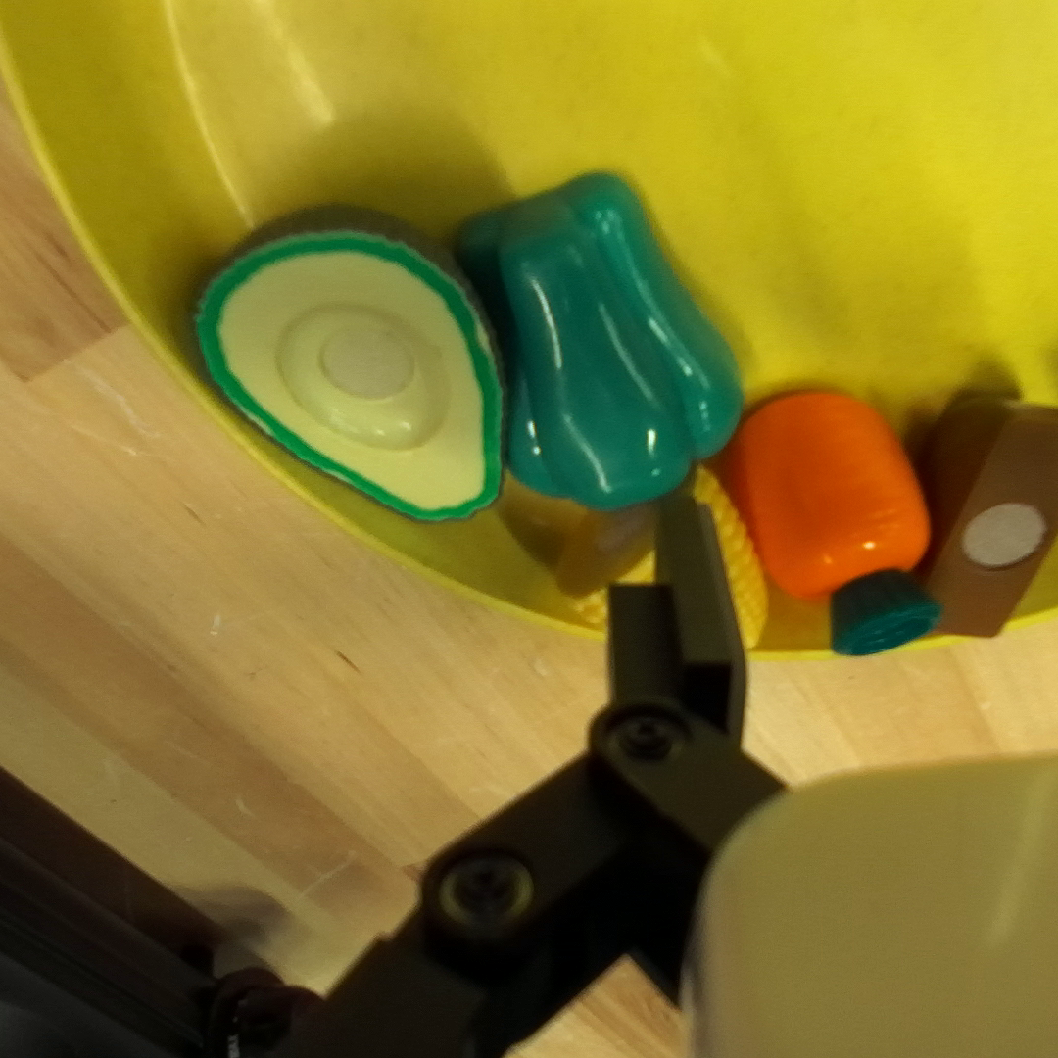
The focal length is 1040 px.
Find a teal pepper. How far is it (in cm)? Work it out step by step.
Position in the image: (617, 354)
Edges: (565, 184), (644, 502)
Size in the image = sqrt((644 - 565)**2 + (502 - 184)**2) = 328 px
True size ~ 5.7 cm
Depth = focal length * true size / size in the image = 1040 * 5.7 / 328 = 18.1 cm
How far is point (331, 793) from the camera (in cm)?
29.5
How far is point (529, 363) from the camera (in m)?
0.180
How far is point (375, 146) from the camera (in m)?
0.175
